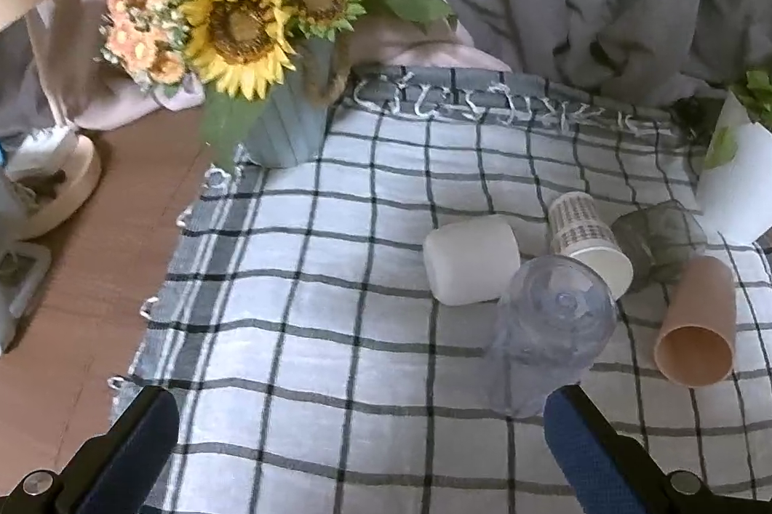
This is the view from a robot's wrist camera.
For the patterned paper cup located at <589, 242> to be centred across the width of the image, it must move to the left.
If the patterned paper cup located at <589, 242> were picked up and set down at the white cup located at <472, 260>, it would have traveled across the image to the left.
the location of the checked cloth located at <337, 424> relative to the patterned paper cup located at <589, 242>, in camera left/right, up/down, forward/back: 20cm to the left, 13cm down and 1cm back
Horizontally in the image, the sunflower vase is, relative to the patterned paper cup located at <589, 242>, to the left.
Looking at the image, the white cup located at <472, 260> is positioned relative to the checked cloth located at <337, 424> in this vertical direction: up.
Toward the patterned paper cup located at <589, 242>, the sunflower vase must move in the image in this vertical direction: down.
